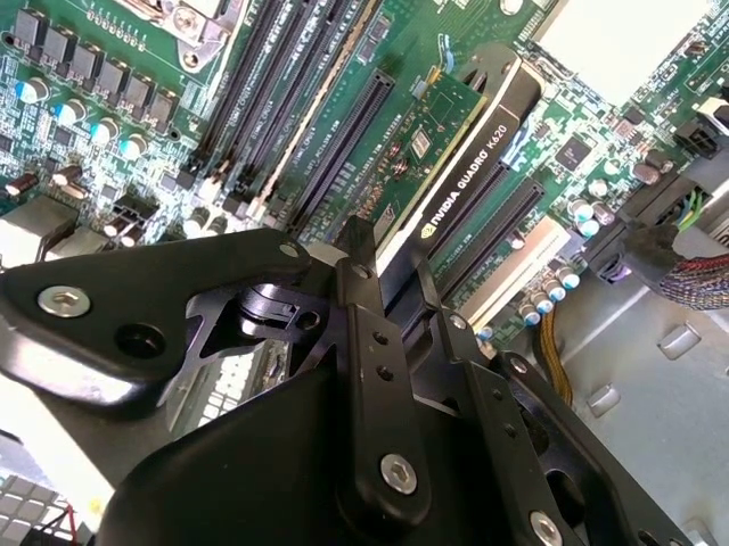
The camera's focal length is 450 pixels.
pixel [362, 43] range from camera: 7 inches
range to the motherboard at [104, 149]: 8 inches
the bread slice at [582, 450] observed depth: not in frame
